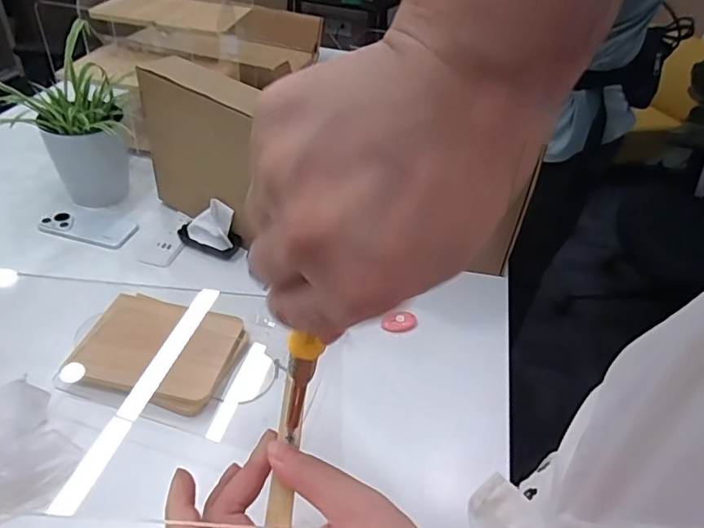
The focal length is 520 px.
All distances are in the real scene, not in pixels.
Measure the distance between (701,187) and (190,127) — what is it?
1956 millimetres

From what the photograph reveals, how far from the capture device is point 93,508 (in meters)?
0.55

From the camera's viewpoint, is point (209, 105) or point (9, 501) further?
point (209, 105)

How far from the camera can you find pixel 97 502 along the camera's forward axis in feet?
1.81

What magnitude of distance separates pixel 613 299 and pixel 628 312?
0.06 m

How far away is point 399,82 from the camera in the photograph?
148 mm

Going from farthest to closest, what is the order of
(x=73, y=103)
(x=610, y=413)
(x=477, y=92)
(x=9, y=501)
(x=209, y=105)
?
(x=73, y=103) > (x=209, y=105) > (x=9, y=501) > (x=610, y=413) > (x=477, y=92)

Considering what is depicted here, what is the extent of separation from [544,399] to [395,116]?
1.62 m

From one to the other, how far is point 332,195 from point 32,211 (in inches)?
37.52

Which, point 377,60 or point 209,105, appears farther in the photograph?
point 209,105

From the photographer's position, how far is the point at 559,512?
29.1 centimetres

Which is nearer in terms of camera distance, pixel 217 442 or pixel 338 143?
pixel 338 143

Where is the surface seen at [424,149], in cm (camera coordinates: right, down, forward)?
(2.0, -3.2, 14.5)

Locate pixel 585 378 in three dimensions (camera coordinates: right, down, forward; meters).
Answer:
(0.722, 0.353, 1.624)

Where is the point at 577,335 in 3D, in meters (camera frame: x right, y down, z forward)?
(0.729, 0.231, 1.693)

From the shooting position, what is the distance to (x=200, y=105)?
0.76 meters

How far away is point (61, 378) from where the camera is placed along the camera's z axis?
619mm

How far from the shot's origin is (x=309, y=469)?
24.7 cm

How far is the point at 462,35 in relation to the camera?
0.14 meters

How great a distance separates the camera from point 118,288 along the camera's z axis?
0.79 meters

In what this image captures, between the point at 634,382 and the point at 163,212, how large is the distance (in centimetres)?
83.7

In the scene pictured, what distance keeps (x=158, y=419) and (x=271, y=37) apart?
1242mm

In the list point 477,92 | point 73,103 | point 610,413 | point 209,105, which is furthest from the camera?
point 73,103
